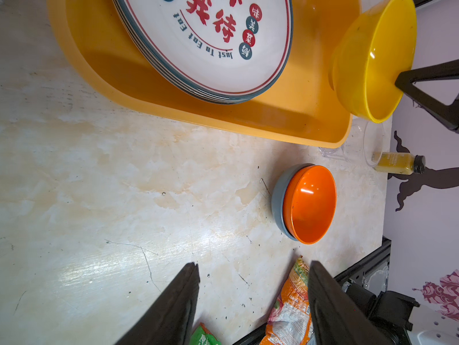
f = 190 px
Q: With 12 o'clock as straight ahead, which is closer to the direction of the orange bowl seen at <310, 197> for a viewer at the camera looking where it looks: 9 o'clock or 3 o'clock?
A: 3 o'clock.
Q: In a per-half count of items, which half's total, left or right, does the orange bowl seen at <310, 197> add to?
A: Right.
